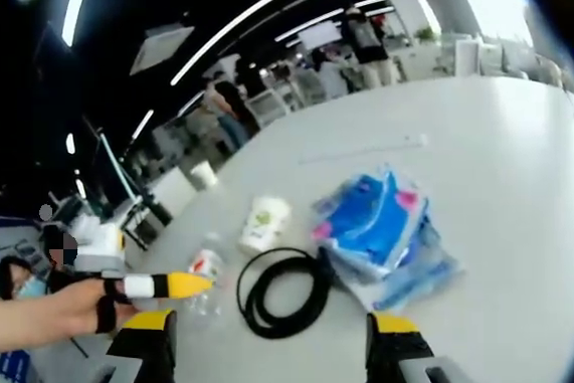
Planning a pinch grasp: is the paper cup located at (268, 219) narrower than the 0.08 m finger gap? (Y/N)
Y
